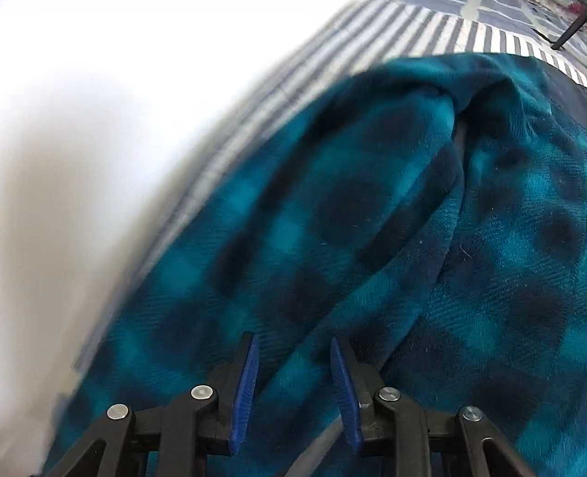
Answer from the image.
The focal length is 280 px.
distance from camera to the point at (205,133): 20cm
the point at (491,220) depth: 13cm
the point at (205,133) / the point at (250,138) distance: 4cm
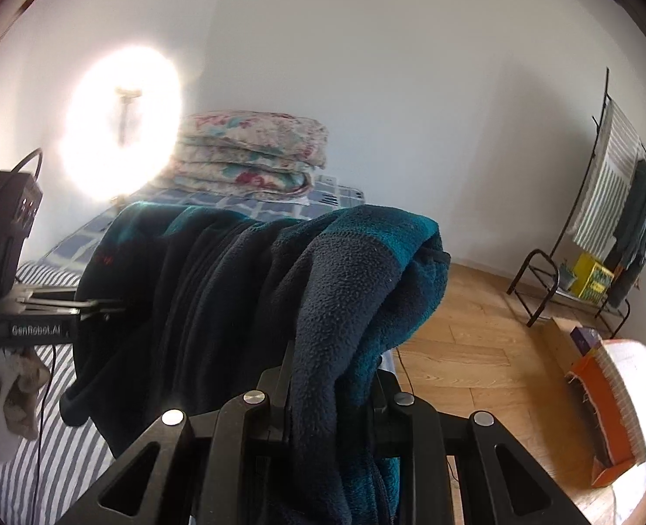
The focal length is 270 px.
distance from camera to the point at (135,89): 31cm
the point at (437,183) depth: 134cm
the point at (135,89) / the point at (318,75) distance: 104cm
